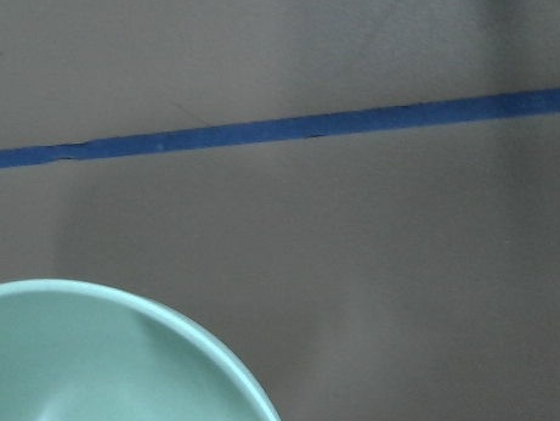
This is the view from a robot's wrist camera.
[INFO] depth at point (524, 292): 26.0 cm
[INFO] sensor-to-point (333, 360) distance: 28.3 cm
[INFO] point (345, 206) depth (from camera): 28.4 cm
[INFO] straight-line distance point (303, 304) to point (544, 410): 11.9 cm
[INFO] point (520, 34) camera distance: 26.7 cm
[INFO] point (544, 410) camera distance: 25.5 cm
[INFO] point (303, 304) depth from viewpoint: 28.8 cm
